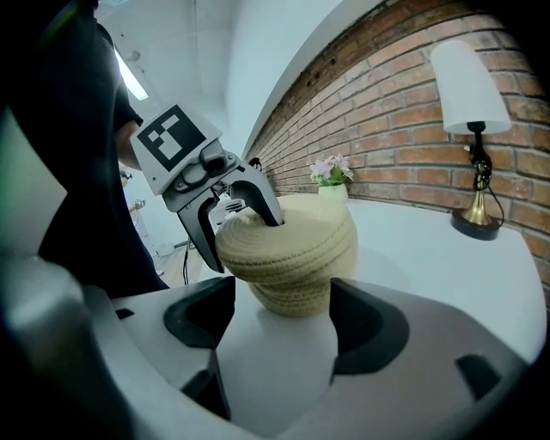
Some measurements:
Question: I'd like to know which is nearer the camera: pixel (281, 259) or pixel (270, 148).
Answer: That would be pixel (281, 259).

Question: Depth reading at pixel (378, 127) (cm)?
Answer: 33.1 cm, roughly.

Question: Depth of pixel (159, 191) from the viewer (cm)?
Answer: I'd say 10.3 cm.

Question: Depth ordering question: pixel (298, 296) in front of pixel (240, 152) relative to the camera? Answer yes or no.
Answer: Yes.

Question: Guess how far pixel (259, 156) is from the lens. Answer in cm.
Answer: It's roughly 171.3 cm from the lens.

Question: If I drew a straight line from pixel (378, 127) to pixel (159, 191), how long would it be (cm)?
Answer: That's roughly 60.0 cm.

